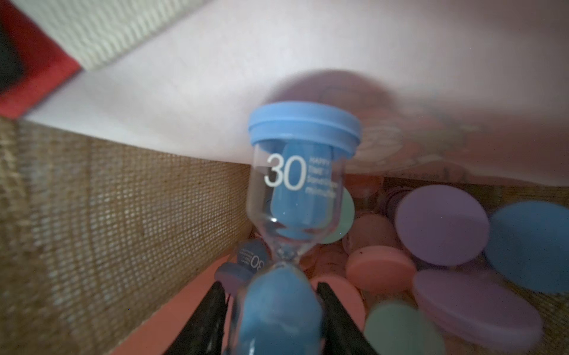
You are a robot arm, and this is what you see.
> How far is the hourglass @ (x=305, y=136) from my fingertips?
A. 19mm
B. 37mm
C. 9mm
D. 73mm
D
